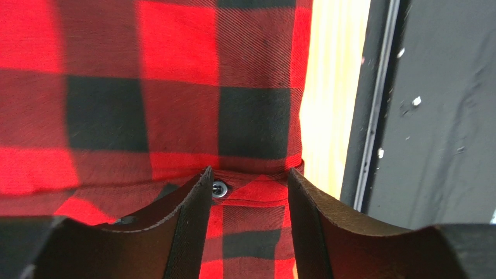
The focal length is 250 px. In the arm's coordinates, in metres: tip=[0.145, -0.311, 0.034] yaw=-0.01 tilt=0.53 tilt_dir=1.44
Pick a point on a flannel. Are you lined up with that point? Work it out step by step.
Flannel: at (175, 58)
Where the gripper would land: (249, 167)
Error right in the image ≈ -0.042 m
Error up in the image ≈ 0.065 m
Image right, in the arm's axes = (cos(yaw), sin(yaw)) = (cos(-0.01), sin(-0.01)) = (1.000, -0.010)
Image up, in the arm's axes = (-sin(yaw), cos(yaw)) = (0.010, 1.000)
Move = error right · image right + error up · image up = -0.042 · (1.000, -0.010) + 0.065 · (0.010, 1.000) = (-0.041, 0.065) m
New position = tip + move = (0.145, -0.311) + (-0.041, 0.065) = (0.104, -0.246) m
Distance to move = √((-0.041)² + 0.065²) = 0.077 m
Lined up (within 0.02 m)? 0.077 ≥ 0.02, so no
